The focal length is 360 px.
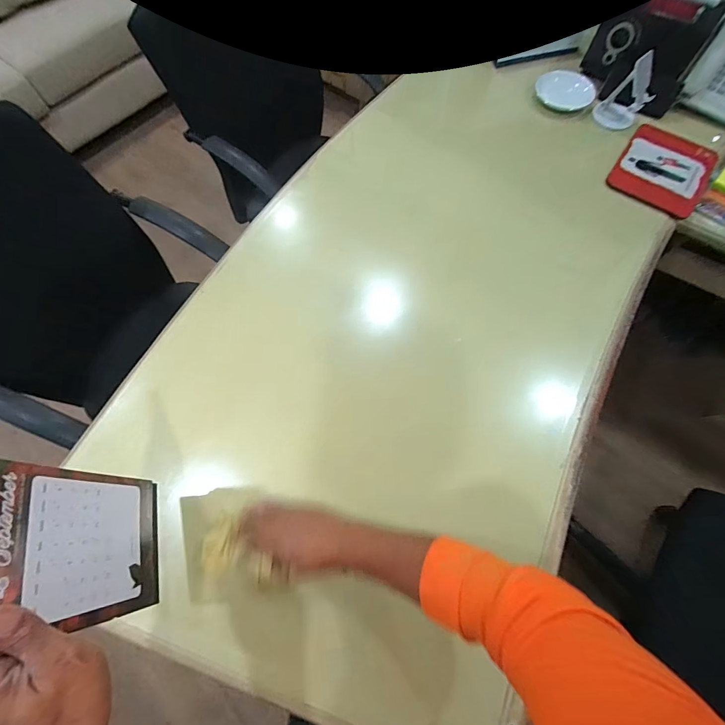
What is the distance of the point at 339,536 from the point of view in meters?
0.475

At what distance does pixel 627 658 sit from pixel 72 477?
1.640 ft

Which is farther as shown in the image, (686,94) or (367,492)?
(686,94)

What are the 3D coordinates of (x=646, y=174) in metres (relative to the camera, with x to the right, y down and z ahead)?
(0.646, -0.429, 0.809)

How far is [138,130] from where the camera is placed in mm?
1854

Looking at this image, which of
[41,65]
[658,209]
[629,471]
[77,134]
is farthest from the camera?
[77,134]

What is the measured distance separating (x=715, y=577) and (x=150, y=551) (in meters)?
1.259

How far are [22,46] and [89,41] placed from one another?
24.6 cm

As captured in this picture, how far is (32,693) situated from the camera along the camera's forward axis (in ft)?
0.823

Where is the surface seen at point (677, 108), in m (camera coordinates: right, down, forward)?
(0.783, -0.633, 0.884)

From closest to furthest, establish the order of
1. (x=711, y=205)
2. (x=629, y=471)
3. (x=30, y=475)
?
1. (x=30, y=475)
2. (x=711, y=205)
3. (x=629, y=471)

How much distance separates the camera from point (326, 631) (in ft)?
1.676

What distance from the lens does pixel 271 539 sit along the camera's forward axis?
494mm

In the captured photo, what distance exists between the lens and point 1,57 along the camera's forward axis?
1434 millimetres

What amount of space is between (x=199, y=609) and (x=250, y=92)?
1.308 metres

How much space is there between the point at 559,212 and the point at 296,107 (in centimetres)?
91.2

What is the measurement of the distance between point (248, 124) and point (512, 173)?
82.9 centimetres

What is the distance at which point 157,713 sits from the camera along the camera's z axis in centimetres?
104.1

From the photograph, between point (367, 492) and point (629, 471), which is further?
point (629, 471)

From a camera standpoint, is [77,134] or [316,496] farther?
[77,134]

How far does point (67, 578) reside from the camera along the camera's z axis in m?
0.321

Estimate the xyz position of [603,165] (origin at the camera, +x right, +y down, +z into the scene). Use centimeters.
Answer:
(56.6, -46.3, 83.6)

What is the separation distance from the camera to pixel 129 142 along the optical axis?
72.08 inches
